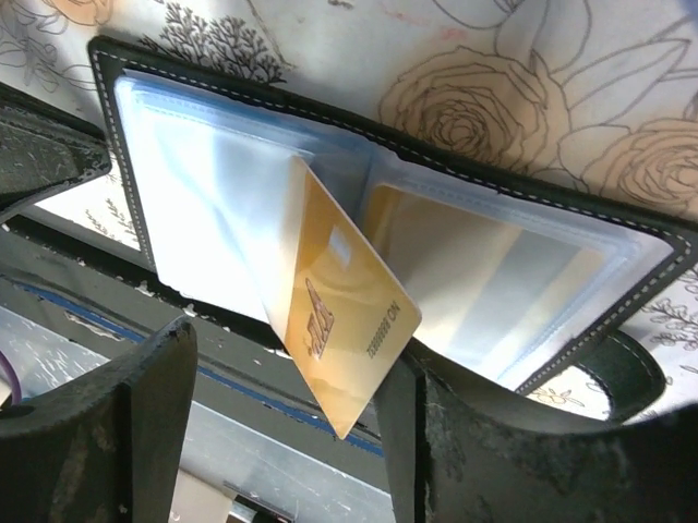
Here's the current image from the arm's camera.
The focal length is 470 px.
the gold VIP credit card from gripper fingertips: 3.5 centimeters
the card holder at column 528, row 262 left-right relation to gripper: right
